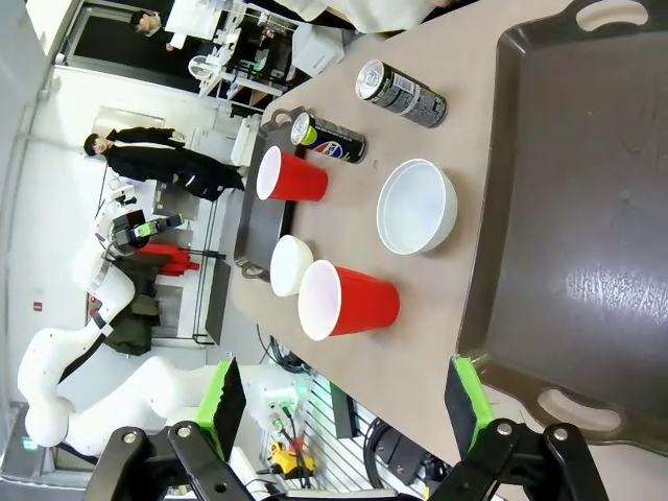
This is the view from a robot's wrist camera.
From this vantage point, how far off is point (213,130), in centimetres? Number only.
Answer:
359.5
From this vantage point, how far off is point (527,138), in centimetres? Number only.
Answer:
34.6
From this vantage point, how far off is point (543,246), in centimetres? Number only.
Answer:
32.4
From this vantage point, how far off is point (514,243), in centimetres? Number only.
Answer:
35.3
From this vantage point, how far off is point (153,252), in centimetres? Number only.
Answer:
318.4
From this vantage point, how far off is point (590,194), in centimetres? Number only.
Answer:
28.5
